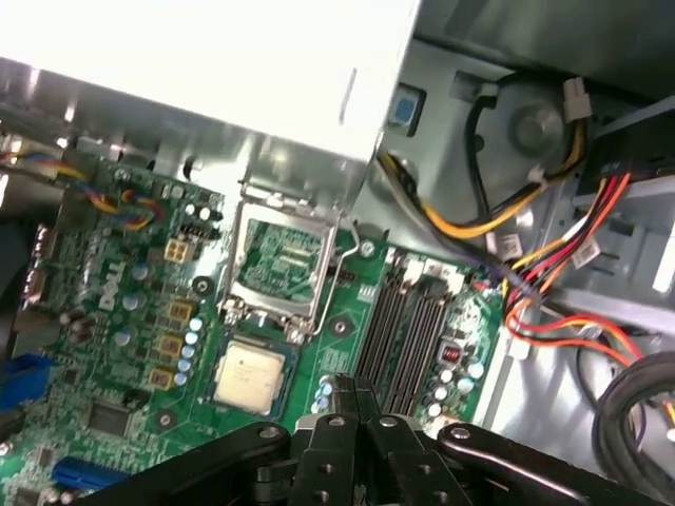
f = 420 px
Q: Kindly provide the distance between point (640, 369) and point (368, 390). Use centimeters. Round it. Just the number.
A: 12
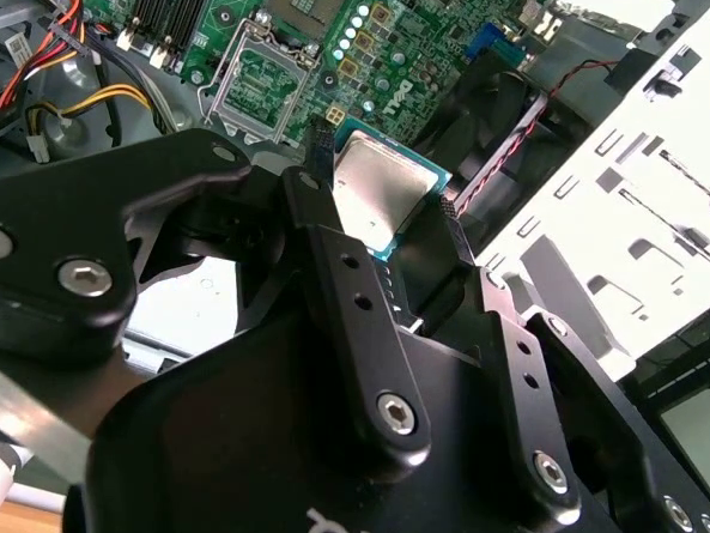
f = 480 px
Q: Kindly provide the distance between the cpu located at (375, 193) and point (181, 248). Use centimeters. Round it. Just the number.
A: 7
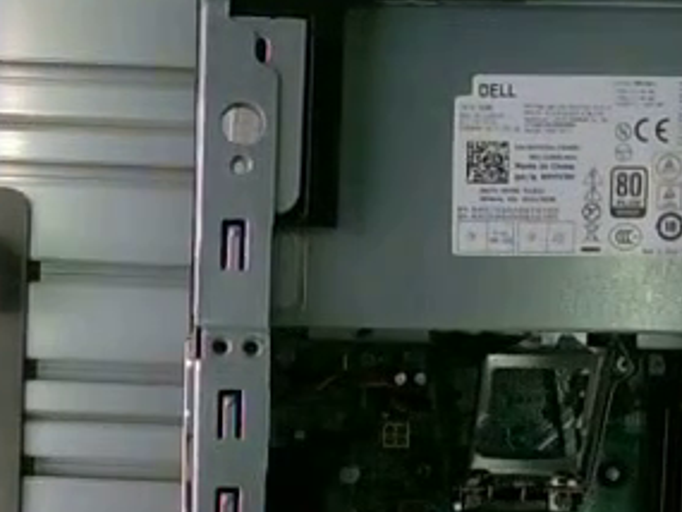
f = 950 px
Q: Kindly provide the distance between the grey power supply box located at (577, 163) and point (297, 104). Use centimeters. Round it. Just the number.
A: 7
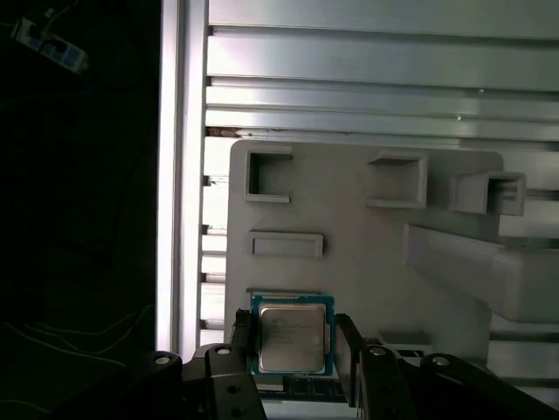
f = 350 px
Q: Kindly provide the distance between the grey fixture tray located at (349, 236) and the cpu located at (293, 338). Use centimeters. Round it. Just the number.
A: 14
